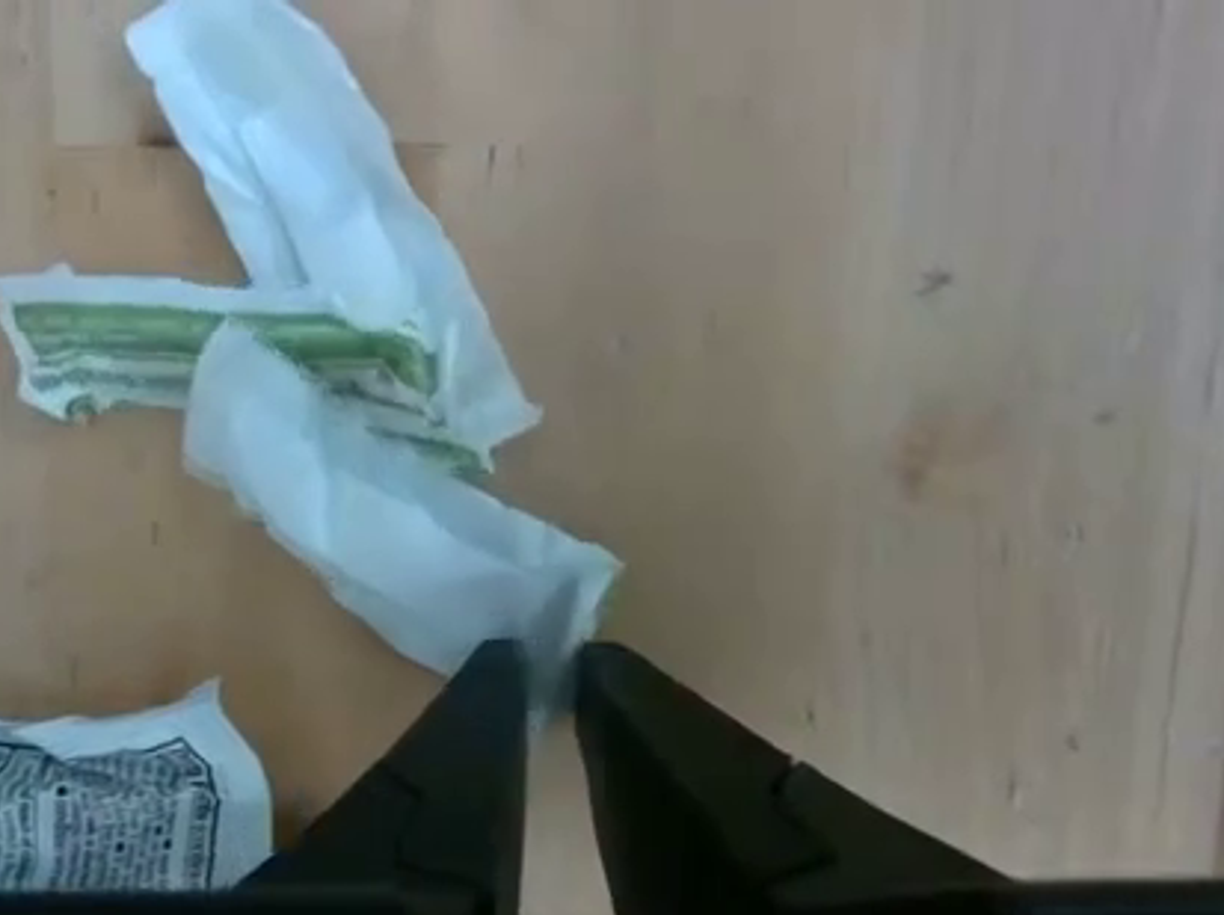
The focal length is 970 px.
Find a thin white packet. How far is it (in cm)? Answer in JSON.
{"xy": [333, 232], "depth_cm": 10.2}
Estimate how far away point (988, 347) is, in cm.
10.0
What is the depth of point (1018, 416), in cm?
10.1
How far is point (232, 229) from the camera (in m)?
0.10
